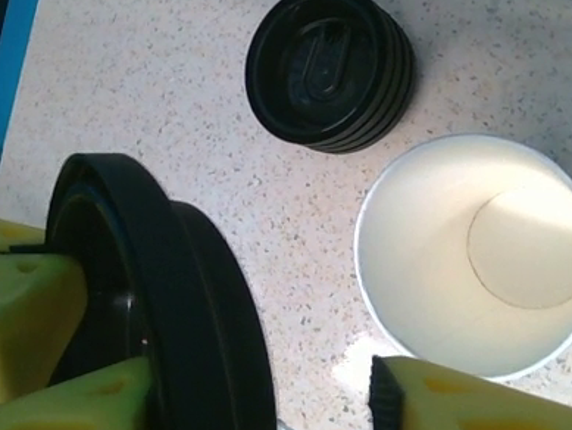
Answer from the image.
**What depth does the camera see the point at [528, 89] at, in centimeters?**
30.1 cm

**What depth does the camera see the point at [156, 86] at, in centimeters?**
46.0 cm

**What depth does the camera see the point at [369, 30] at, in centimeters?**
29.2 cm

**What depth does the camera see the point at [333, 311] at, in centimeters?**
36.5 cm

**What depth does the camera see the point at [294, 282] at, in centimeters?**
38.1 cm

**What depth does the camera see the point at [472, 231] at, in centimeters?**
31.4 cm

